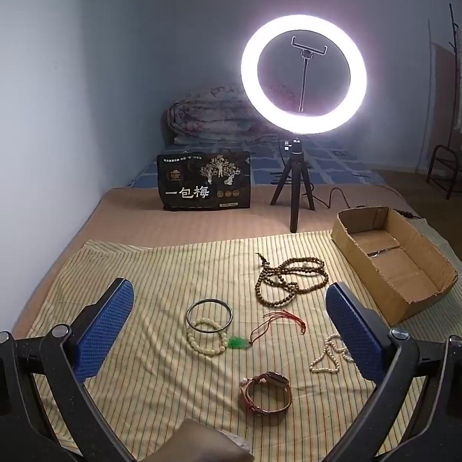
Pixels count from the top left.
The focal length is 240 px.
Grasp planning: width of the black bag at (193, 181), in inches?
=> 5.8 inches.
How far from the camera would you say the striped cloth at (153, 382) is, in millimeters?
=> 248 millimeters.
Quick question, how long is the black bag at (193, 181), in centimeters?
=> 23.6 centimeters.
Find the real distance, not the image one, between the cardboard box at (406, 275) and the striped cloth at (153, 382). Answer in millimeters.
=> 480 millimeters.
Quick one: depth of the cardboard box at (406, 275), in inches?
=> 14.1 inches.
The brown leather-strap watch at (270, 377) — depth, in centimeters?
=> 24.0 centimeters.
